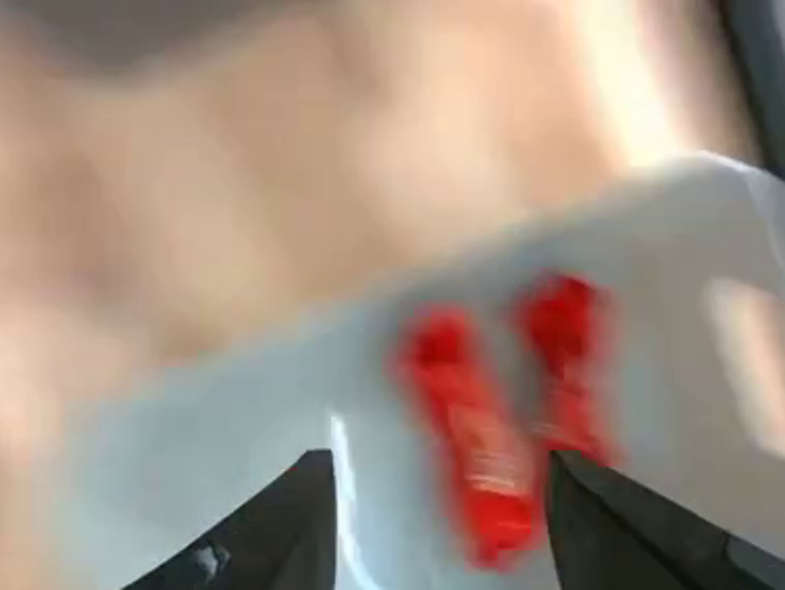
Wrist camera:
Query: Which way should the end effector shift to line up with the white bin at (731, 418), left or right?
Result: right
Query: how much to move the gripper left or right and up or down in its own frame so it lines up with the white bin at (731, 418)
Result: 3.9 in right and 1.4 in down
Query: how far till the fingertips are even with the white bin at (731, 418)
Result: about 4.2 in
